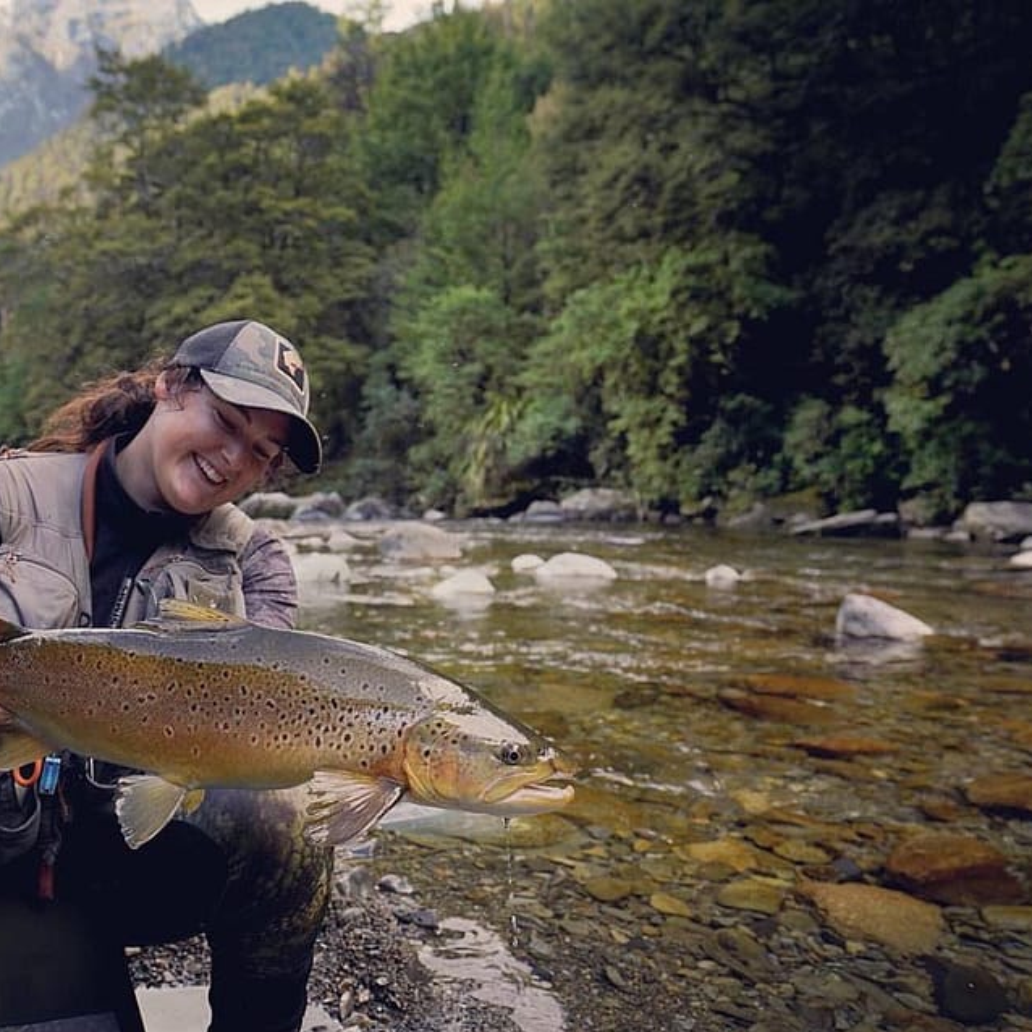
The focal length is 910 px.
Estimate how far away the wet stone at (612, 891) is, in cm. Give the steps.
Opposite edges: (583, 882), (631, 896)
True size ~ 18.4 cm
Apparent size = sqrt((631 - 583)**2 + (896 - 882)**2) = 50 px
Depth = focal length * true size / apparent size = 910 * 18.4 / 50 = 334.9 cm
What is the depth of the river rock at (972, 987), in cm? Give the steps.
Opposite edges: (931, 992), (1007, 992)
True size ~ 22.3 cm
Apparent size = 1007 - 931 = 76 px
Depth = focal length * true size / apparent size = 910 * 22.3 / 76 = 267.0 cm
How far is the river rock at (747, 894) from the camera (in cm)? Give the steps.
Opposite edges: (719, 889), (784, 900)
True size ~ 24.0 cm
Apparent size = sqrt((784 - 719)**2 + (900 - 889)**2) = 66 px
Depth = focal length * true size / apparent size = 910 * 24.0 / 66 = 330.9 cm
